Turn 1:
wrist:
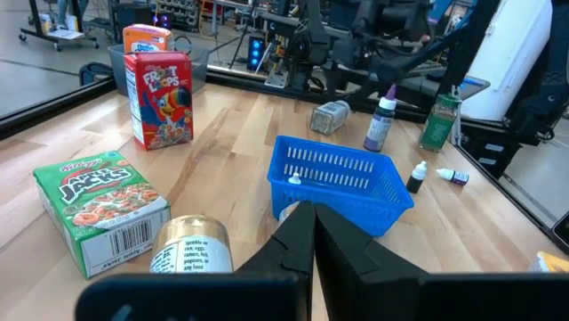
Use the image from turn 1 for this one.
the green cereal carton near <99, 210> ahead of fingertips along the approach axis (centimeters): 12.6
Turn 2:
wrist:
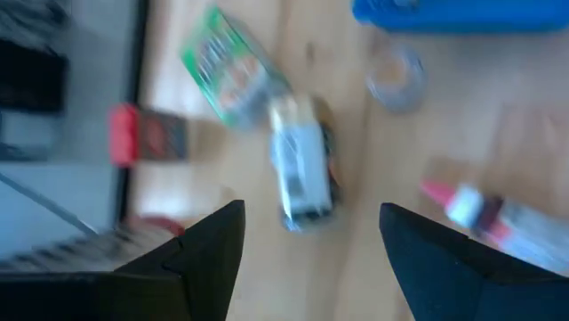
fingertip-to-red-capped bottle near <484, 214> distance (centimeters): 16.3
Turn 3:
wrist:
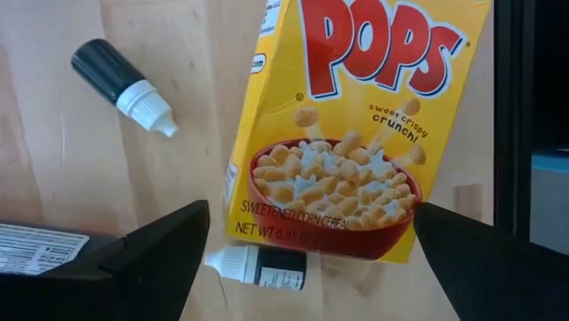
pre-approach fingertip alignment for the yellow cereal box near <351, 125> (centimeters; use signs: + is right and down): 1.3, -3.3
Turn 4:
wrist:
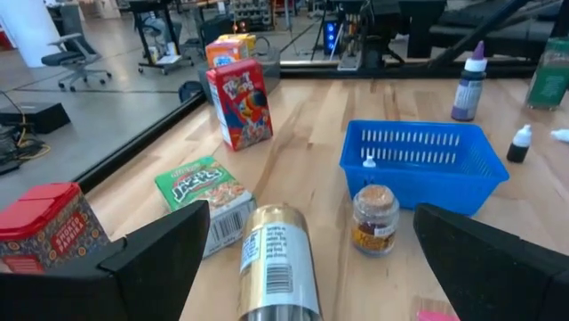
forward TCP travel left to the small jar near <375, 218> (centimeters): 15.1
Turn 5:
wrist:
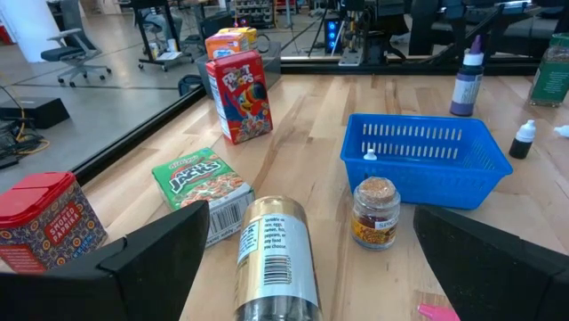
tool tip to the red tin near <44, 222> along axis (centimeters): 12.2
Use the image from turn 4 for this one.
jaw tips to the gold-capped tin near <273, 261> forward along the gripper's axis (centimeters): 9.3
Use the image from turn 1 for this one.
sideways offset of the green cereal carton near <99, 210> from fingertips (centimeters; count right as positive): -17.6
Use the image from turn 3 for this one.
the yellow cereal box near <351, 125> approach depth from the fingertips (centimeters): 0.6
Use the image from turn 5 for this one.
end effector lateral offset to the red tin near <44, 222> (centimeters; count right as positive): -22.5
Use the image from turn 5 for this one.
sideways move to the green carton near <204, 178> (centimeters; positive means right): -11.3
